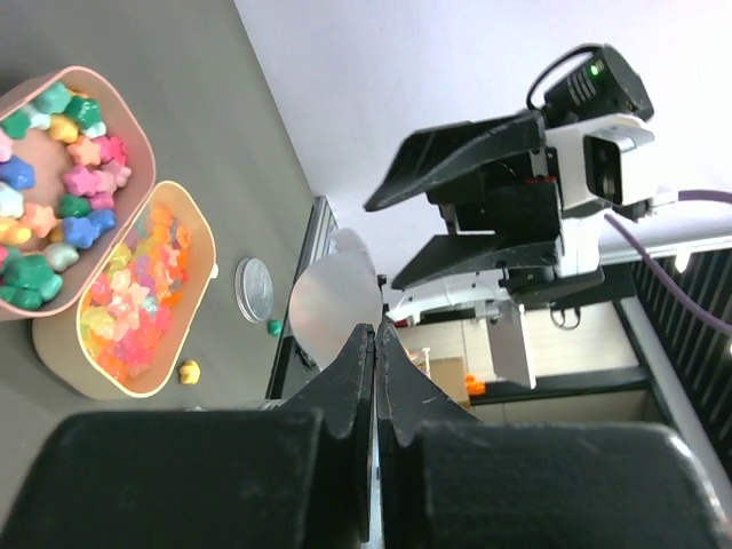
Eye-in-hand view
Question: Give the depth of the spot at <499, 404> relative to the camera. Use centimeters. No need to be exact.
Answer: Somewhere near 423cm.

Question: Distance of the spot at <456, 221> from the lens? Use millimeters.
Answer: 368mm.

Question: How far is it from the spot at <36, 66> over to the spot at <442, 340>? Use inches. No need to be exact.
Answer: My estimate is 164in.

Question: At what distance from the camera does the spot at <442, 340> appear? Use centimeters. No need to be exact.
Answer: Somewhere near 432cm.

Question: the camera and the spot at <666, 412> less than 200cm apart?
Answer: no

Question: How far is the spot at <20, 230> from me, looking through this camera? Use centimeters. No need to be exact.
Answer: I'd say 27cm.

